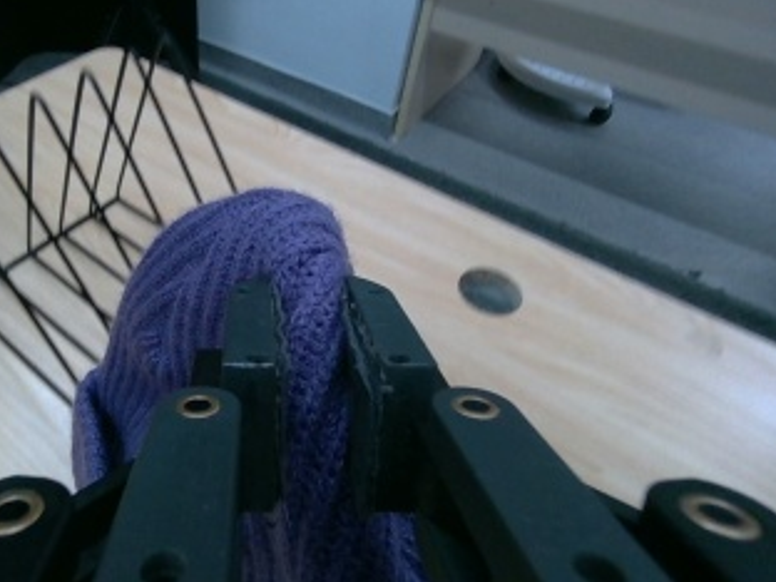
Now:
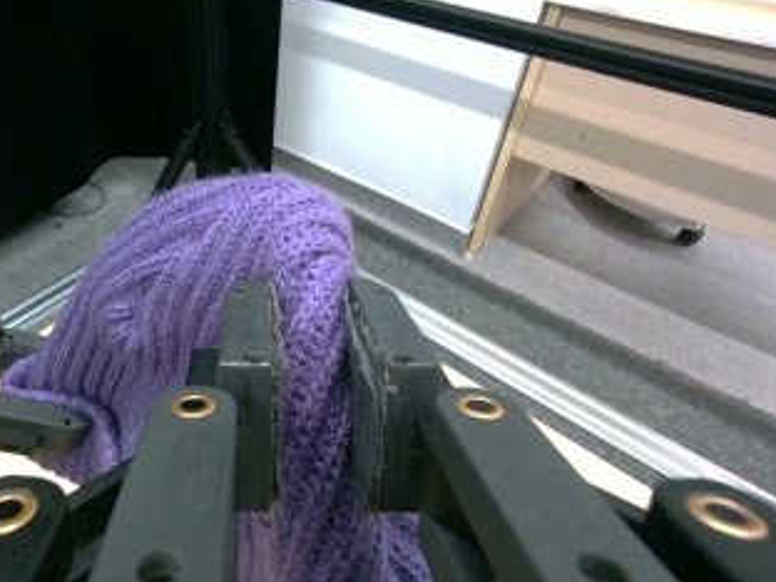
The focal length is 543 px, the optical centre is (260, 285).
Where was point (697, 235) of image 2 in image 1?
[607, 113]
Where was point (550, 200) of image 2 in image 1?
[474, 88]
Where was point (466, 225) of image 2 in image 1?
[390, 106]
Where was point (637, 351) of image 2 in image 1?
[545, 215]
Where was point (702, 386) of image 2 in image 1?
[599, 242]
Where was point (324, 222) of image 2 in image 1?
moved
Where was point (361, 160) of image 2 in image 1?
[289, 48]
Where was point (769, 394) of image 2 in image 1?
[655, 245]
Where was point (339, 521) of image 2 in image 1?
moved
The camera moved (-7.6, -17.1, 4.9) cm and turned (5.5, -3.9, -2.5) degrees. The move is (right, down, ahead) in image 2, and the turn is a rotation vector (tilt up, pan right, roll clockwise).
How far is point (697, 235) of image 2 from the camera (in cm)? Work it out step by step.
Same point in image 1: (607, 113)
Lens distortion: small
Without the rotation = (607, 113) rotated by (-5.5, 3.9, 2.5) degrees = (658, 178)
Disparity in y = 178 - 235 = -57 px
Pixels from centre = 178 - 285 = -107 px
Depth = (focal length * move down - pixels from centre * move ahead) / disparity = (543 * (-17.1) - (-107) * 4.9) / (-57) = (-9285.3 - (-524.3)) / (-57) = -8761 / (-57) = 153.7 cm
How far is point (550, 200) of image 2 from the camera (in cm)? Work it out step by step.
Same point in image 1: (474, 88)
Lens distortion: small
Without the rotation = (474, 88) rotated by (-5.5, 3.9, 2.5) degrees = (518, 150)
Disparity in y = 150 - 200 = -50 px
Pixels from centre = 150 - 285 = -135 px
Depth = (focal length * move down - pixels from centre * move ahead) / disparity = (543 * (-17.1) - (-135) * 4.9) / (-50) = (-9285.3 - (-661.5)) / (-50) = -8623.8 / (-50) = 172.5 cm
